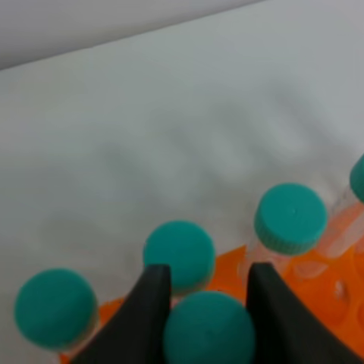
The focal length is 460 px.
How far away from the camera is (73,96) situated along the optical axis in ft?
1.041

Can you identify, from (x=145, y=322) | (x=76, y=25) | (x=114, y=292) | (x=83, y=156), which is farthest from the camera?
(x=76, y=25)

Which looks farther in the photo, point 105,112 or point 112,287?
point 105,112

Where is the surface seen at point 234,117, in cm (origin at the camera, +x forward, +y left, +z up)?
(32.3, -3.7, 4.5)

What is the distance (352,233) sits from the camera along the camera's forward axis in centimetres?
19.3

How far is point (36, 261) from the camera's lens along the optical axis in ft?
0.853

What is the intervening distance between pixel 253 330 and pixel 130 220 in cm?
18.2

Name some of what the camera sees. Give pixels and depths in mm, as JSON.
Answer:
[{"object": "test tube", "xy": [209, 330], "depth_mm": 102}]

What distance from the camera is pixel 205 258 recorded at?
138 mm

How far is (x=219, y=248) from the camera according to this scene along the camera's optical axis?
27.4cm

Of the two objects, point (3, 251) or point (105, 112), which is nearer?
point (3, 251)

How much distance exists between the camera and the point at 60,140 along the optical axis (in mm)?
300

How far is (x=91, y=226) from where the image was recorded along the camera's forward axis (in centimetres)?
27.3

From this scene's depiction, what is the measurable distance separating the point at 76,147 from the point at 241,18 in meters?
0.175

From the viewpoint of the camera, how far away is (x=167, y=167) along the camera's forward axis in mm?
298

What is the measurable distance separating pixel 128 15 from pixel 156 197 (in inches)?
6.03

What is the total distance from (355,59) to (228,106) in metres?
0.115

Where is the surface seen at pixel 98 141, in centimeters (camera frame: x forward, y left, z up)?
(30.2, 5.4, 2.6)
